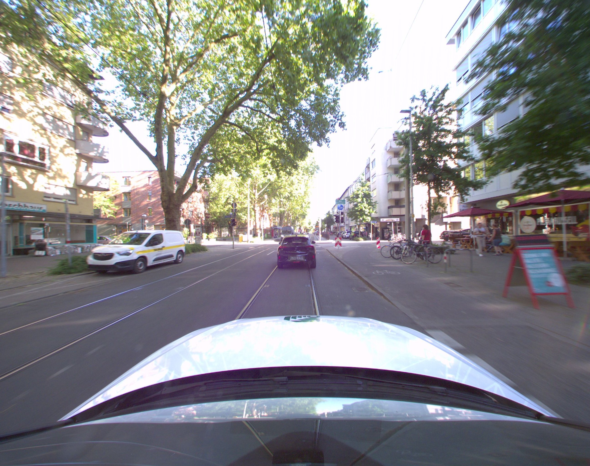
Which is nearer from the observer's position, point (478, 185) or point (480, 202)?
point (478, 185)

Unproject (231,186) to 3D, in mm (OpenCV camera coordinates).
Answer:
(-9935, -6460, 32289)

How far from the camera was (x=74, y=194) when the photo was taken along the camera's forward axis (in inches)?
755

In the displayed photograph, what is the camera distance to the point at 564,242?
10.1 metres

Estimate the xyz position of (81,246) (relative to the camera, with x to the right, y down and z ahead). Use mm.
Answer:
(-18600, 1235, 18850)

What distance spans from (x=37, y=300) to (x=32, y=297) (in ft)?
2.30

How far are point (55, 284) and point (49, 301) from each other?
2577 mm

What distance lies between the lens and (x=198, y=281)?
23.4 ft

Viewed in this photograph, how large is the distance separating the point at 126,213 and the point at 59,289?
44.6 meters

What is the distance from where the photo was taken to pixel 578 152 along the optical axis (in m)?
6.91

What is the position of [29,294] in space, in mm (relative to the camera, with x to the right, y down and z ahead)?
(-7395, 1701, 6043)

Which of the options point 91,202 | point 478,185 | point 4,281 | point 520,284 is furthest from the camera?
point 91,202

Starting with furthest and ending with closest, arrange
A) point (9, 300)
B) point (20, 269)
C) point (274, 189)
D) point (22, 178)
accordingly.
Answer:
point (274, 189)
point (22, 178)
point (20, 269)
point (9, 300)

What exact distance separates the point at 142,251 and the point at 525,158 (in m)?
13.5

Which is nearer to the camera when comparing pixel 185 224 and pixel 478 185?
pixel 478 185

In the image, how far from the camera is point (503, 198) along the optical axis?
48.4 feet

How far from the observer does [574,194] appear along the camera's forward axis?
8981mm

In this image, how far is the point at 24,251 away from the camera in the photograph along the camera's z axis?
612 inches

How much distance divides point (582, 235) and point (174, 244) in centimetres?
2003

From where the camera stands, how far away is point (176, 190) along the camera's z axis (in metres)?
15.0

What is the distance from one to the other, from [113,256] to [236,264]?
15.6 ft

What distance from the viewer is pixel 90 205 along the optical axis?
2055 cm

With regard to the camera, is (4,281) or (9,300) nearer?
(9,300)
